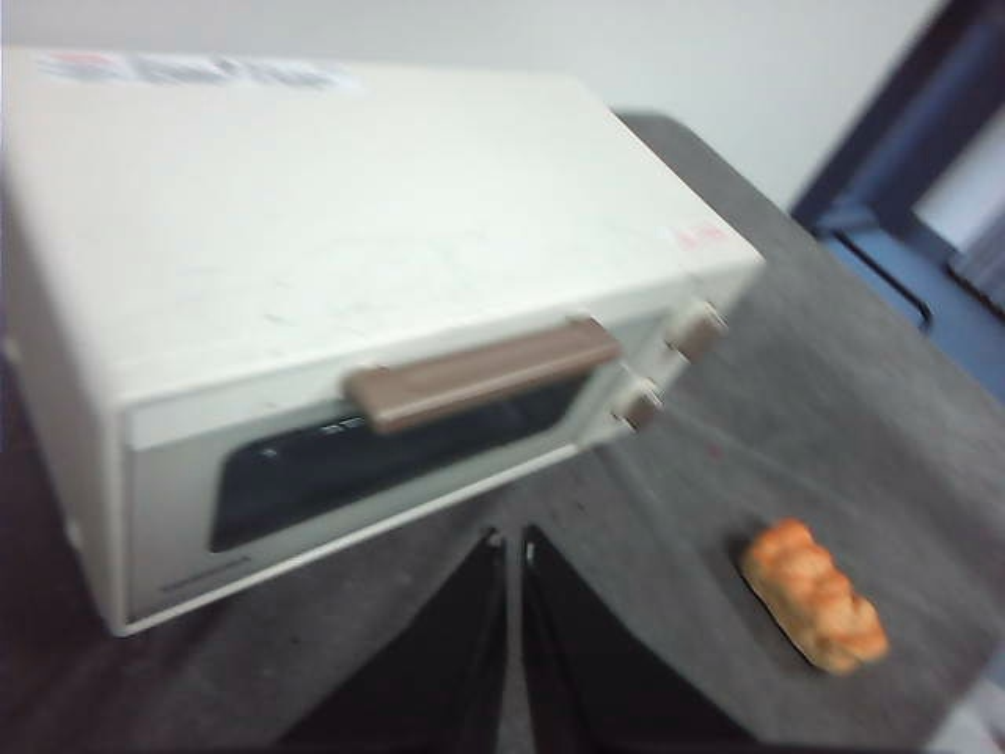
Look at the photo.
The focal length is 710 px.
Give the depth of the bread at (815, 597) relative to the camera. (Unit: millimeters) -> 484 millimeters.
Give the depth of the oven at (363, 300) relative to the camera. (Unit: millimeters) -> 284 millimeters.
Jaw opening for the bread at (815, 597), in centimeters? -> 5.9 centimeters.
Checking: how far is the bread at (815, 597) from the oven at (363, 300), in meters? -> 0.376 meters.
